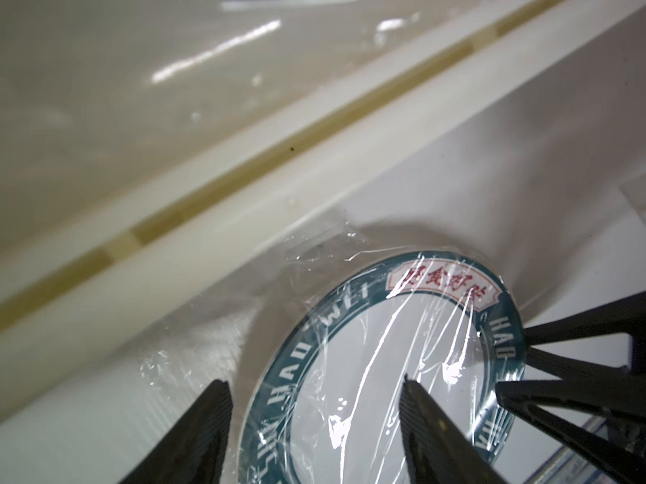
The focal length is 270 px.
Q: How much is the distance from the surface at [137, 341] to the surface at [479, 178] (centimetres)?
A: roughly 18.4 centimetres
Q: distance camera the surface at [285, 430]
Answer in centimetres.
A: Looks like 14.2 centimetres.
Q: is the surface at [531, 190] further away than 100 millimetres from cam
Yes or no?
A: yes
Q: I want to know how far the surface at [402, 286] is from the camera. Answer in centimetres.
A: Its depth is about 15.1 centimetres.
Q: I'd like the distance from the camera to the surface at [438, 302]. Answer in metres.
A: Roughly 0.163 metres.
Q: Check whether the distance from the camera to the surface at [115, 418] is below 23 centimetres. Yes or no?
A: yes
